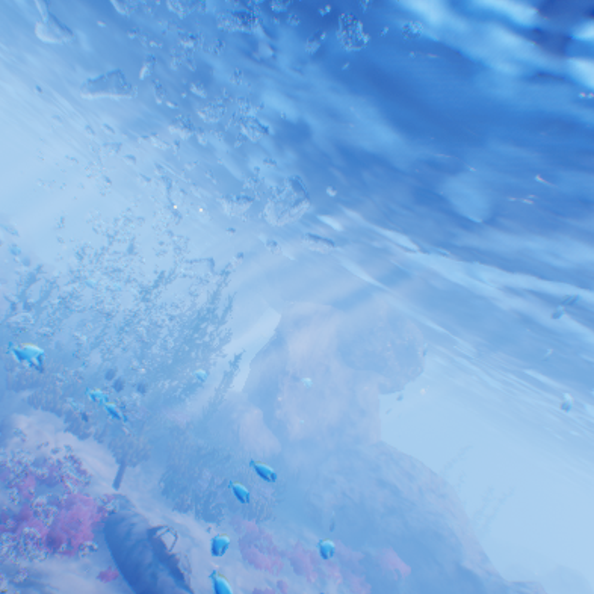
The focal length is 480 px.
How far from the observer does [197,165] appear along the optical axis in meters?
26.2

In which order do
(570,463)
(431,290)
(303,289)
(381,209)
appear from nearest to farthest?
1. (381,209)
2. (431,290)
3. (303,289)
4. (570,463)

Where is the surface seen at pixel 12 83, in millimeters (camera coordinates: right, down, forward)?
(-20057, -14874, 33507)

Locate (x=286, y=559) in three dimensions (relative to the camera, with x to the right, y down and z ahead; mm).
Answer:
(-409, 9542, 16768)

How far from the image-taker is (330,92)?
13.1 metres

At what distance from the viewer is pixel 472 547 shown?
23.2m

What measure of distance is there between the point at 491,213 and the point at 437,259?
5326mm

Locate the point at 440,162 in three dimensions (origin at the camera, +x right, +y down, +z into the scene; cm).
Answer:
(360, -338, 1324)

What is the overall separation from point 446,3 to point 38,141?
56.4 metres

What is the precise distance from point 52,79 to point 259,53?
63.4 feet

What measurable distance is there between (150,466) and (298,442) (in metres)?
10.9

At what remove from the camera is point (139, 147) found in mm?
29707

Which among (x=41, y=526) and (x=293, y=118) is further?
(x=293, y=118)

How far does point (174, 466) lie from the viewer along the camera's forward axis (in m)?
18.4

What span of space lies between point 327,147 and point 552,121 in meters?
7.28

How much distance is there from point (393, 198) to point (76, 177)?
2412 inches

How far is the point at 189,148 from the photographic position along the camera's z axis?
79.6ft

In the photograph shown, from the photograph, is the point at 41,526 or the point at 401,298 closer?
the point at 41,526

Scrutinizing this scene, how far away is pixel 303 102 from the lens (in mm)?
14235

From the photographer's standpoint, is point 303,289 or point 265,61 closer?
point 265,61

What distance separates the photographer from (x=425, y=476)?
2548 centimetres

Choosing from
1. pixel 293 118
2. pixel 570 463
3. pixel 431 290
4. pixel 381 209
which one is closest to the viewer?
pixel 293 118

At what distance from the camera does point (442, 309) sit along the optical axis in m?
25.2
